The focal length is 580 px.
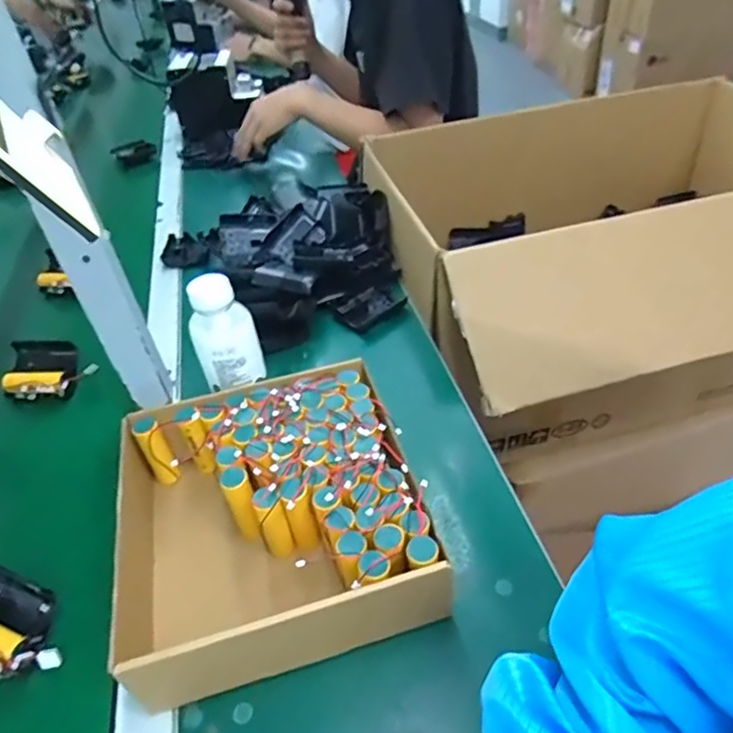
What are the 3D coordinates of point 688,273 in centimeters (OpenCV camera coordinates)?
(36.5, -10.5, 65.3)

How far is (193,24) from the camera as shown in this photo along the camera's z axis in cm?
197.9

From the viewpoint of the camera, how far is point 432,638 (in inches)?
16.79

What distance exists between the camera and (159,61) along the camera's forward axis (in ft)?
6.912

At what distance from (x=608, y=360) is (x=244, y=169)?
2.718 ft

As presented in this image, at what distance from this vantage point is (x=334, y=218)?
787mm

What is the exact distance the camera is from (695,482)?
0.979m

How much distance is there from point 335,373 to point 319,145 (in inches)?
31.17

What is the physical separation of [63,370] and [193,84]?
817mm

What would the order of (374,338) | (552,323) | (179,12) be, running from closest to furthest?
(552,323) → (374,338) → (179,12)

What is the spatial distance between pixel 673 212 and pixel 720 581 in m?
0.522

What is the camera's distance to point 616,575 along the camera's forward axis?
28.5cm

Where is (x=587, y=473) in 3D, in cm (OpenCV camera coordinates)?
(36.0, 17.5, 93.7)

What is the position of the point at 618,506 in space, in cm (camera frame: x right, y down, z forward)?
(42.2, 23.6, 96.0)

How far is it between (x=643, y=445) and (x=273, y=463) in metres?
0.707

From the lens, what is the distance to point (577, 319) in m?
0.621

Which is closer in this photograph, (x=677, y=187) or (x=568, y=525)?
(x=568, y=525)

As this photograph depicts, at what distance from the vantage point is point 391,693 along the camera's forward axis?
15.65 inches

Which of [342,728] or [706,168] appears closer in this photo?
[342,728]

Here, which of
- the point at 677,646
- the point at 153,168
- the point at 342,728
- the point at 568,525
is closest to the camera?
the point at 677,646

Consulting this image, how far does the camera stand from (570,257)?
24.75 inches

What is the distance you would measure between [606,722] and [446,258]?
1.530ft

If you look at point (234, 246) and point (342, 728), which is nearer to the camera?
point (342, 728)
